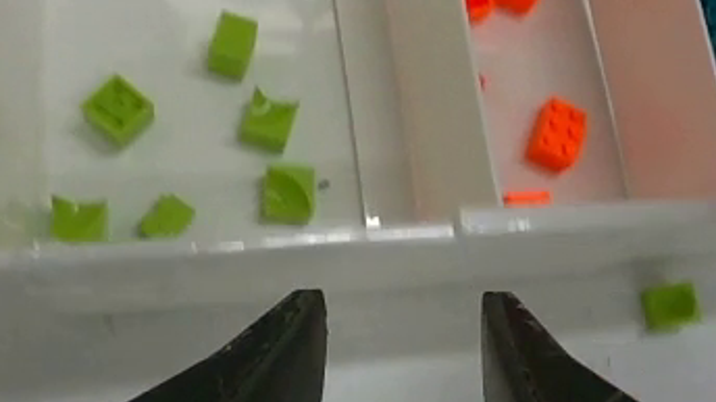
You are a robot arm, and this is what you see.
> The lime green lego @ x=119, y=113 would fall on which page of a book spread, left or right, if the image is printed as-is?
Left.
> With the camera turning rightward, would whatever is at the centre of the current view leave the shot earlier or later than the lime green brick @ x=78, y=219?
Later.
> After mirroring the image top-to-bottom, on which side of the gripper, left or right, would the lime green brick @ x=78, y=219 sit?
Left.
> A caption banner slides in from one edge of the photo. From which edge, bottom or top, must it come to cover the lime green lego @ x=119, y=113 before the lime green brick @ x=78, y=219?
Top.
